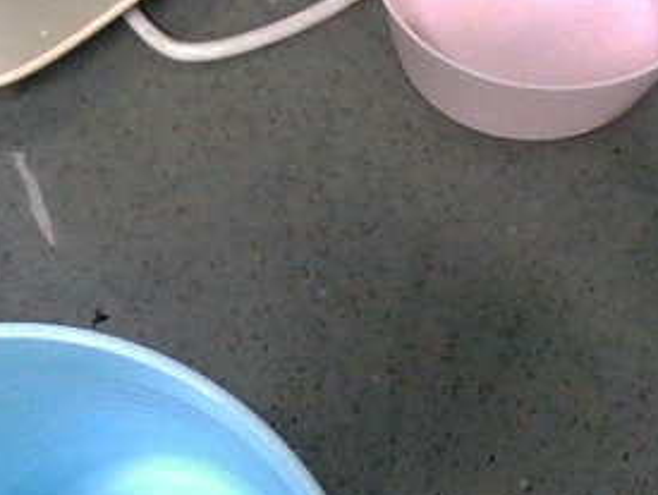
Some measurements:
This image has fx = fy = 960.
distance from camera to the spot at <357, 493>: 294 millimetres
distance camera to the spot at <458, 211>: 342 millimetres
camera range to the spot at <395, 185>: 348 millimetres
